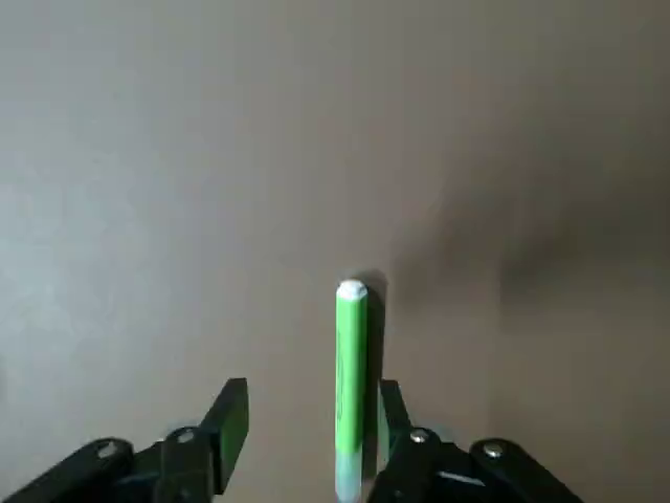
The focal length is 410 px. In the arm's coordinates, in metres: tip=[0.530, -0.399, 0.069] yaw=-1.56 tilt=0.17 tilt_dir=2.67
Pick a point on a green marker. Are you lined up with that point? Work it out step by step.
Green marker: at (352, 377)
Where the gripper would land: (329, 326)
Gap right in the picture: about 0.013 m
Gap up in the picture: about -0.024 m
Picture right, in the arm's axes = (cos(yaw), sin(yaw)) = (cos(-1.56), sin(-1.56)) = (0.011, -1.000)
Picture up, in the arm's axes = (-sin(yaw), cos(yaw)) = (1.000, 0.011)
Move = gap right * picture right + gap up * picture up = 0.013 * (0.011, -1.000) + (-0.024) * (1.000, 0.011) = (-0.024, -0.013) m
Target = tip + move = (0.530, -0.399) + (-0.024, -0.013) = (0.506, -0.412) m
Length of the move = sqrt((-0.024)^2 + (-0.013)^2) = 0.027 m
Lined up (within 0.02 m)? 0.027 >= 0.02, so no
